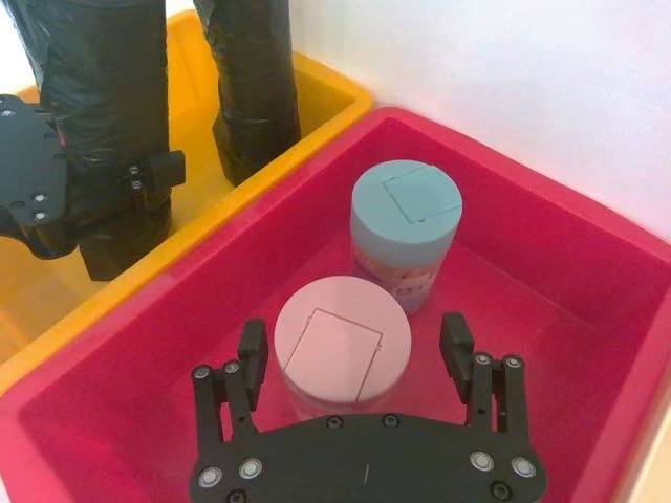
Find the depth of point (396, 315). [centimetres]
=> I'd say 15.1 cm.
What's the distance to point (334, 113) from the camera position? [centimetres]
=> Roughly 27.0 cm from the viewpoint.
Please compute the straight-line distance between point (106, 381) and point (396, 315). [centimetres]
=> I'd say 12.6 cm.
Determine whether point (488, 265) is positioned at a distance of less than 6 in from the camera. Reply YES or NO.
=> NO.
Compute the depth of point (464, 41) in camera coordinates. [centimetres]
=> Roughly 20.1 cm.
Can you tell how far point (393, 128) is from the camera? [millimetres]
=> 244 mm or so.
